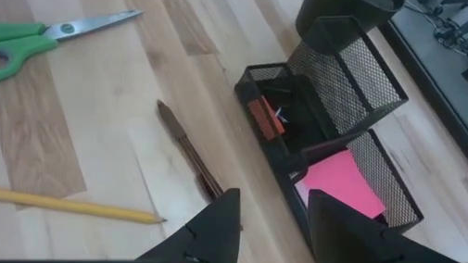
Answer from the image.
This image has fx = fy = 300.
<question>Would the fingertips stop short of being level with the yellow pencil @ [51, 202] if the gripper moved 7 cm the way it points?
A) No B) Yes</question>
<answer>B</answer>
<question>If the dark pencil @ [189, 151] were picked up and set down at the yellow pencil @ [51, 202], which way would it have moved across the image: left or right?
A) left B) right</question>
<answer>A</answer>
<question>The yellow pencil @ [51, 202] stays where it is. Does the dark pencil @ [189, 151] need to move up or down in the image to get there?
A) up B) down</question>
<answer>B</answer>
